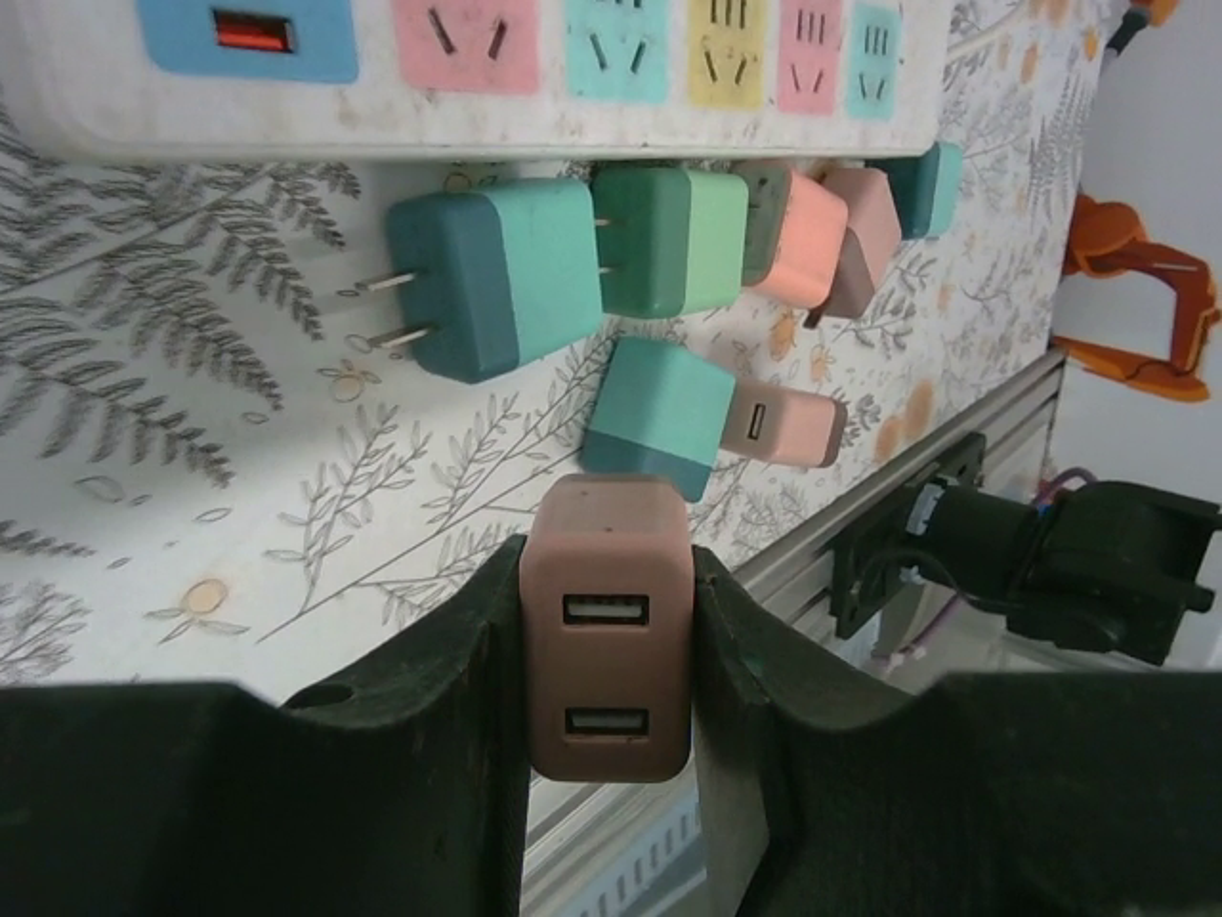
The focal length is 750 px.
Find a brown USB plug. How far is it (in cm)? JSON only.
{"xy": [606, 629], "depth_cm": 11.2}
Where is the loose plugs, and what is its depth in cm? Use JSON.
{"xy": [493, 279], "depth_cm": 16.7}
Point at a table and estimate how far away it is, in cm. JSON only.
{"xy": [174, 442], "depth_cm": 15.3}
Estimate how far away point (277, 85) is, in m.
0.12
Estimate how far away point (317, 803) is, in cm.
5.1
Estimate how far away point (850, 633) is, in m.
0.44
